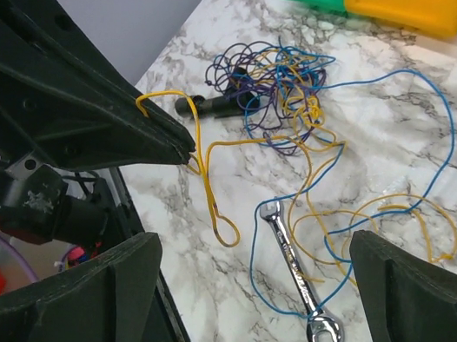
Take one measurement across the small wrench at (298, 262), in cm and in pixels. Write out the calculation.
Physical span ~ 12.7 cm
Edge pixels: (275, 202), (325, 332)
Apparent span = sqrt((325 - 275)**2 + (332 - 202)**2) = 139 px
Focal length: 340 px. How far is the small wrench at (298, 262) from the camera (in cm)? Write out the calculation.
Depth = focal length * physical span / apparent span = 340 * 12.7 / 139 = 31.1 cm
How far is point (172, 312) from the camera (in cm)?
36.0
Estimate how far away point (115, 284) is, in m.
0.104
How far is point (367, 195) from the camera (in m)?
0.282
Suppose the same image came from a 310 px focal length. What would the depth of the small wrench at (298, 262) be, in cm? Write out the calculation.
Depth = focal length * physical span / apparent span = 310 * 12.7 / 139 = 28.3 cm
